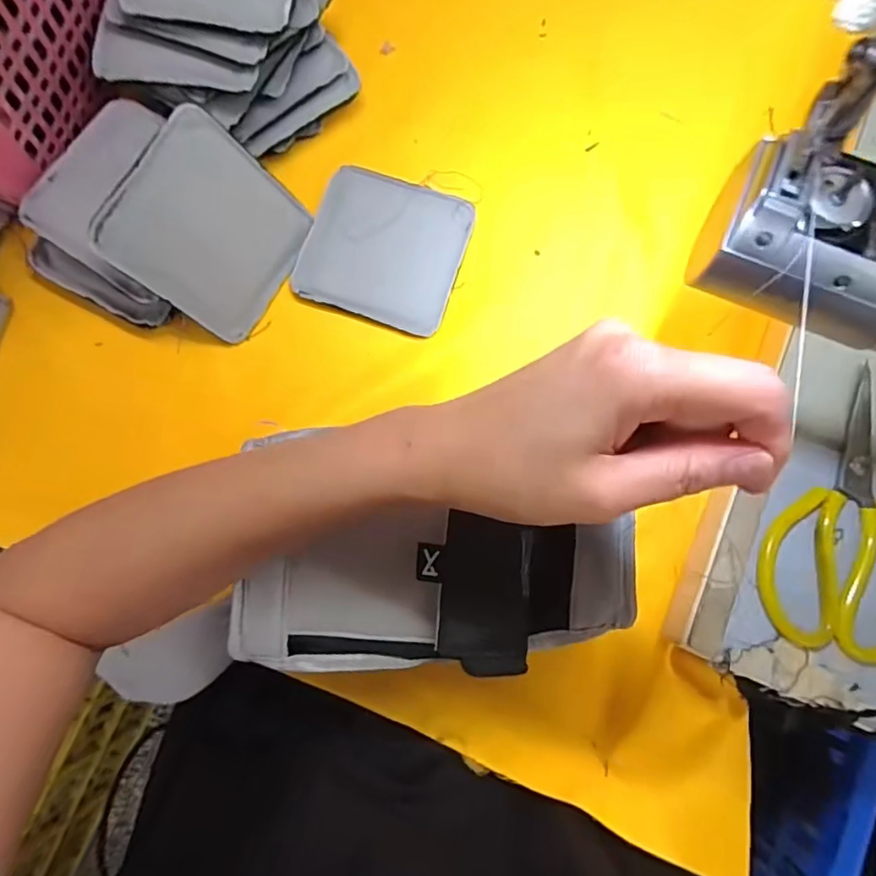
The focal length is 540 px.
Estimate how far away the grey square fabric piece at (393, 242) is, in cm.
46.1
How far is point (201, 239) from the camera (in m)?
0.41
